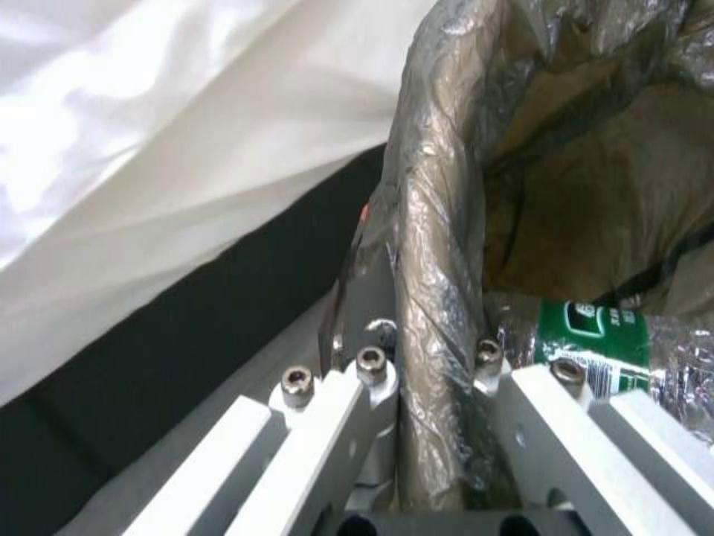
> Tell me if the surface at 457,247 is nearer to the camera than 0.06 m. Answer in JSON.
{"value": false}
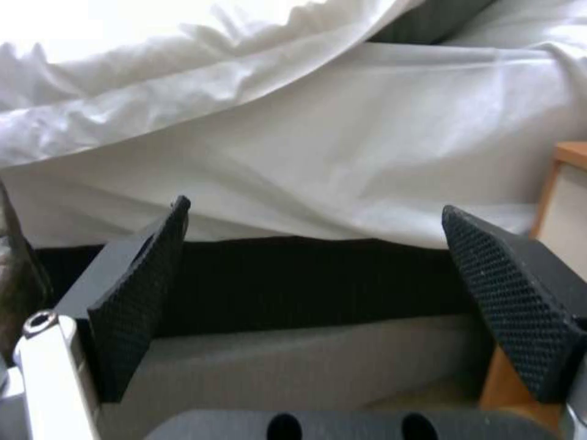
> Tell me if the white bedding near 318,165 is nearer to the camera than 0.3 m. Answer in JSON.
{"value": false}
